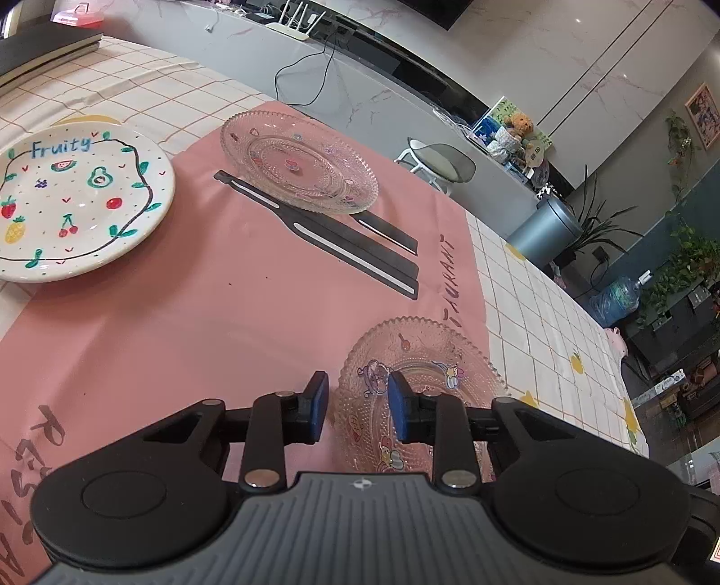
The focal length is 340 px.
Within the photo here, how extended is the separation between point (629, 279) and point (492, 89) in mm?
1671

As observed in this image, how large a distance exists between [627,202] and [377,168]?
83.53 inches

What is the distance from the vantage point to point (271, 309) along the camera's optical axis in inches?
6.84

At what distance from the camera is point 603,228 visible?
4.950 feet

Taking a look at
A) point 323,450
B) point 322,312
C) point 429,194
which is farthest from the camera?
point 429,194

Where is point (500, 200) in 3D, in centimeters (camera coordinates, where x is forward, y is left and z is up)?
(149.3, -67.8, 48.6)

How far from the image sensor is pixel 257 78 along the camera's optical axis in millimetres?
1179

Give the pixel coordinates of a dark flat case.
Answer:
[41, 50]

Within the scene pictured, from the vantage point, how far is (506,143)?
139.0cm

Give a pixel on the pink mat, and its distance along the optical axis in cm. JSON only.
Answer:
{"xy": [203, 315], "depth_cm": 15.0}

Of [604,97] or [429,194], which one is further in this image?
[604,97]

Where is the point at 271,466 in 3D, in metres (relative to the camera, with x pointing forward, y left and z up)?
(0.063, 0.019, -0.035)

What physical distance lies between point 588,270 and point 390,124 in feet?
5.686

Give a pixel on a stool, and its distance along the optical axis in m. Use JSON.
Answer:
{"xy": [443, 164], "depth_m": 1.152}

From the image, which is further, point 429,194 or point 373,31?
point 373,31

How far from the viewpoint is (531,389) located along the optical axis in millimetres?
267

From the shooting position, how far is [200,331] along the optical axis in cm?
14.4

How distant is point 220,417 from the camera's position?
85 mm

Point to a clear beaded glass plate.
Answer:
(432, 360)

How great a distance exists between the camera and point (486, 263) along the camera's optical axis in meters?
0.359

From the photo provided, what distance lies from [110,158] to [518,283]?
0.433m
